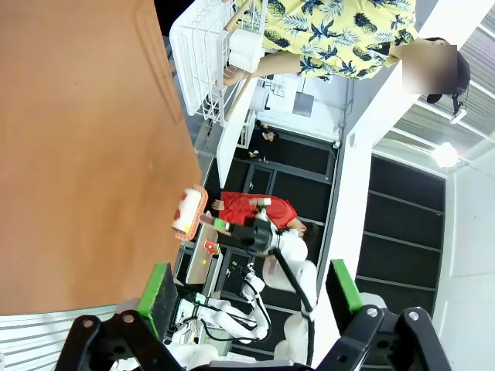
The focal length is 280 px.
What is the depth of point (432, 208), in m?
3.646
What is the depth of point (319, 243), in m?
3.624
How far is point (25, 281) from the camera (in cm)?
29.4
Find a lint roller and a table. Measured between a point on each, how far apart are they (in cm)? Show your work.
Lint roller: pixel (188, 214), depth ≈ 65.4 cm
Table: pixel (77, 154), depth ≈ 38.3 cm
Offset in the image plane ≈ 16.9 cm
Depth offset = 65.4 - 38.3 = 27.1 cm
Straight-line distance = sqrt(offset in the image plane^2 + depth offset^2) = sqrt(16.9^2 + 27.1^2) = 31.9 cm
